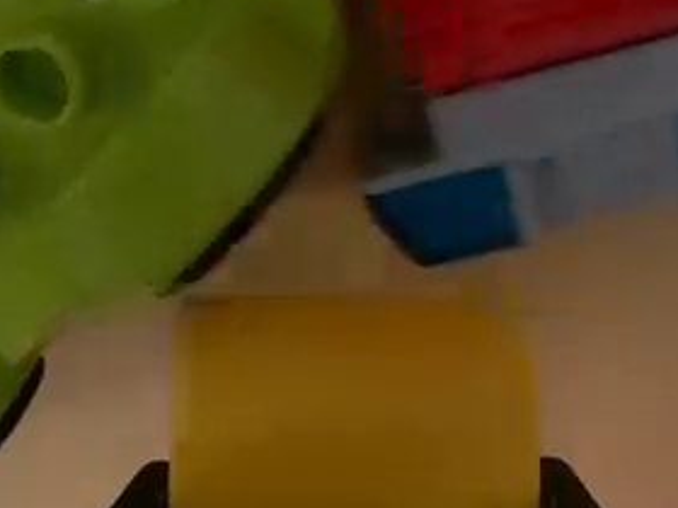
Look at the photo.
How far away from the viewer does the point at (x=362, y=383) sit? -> 3.3 inches
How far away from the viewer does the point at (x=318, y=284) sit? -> 4.6 inches
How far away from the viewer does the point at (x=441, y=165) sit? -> 3.7 inches
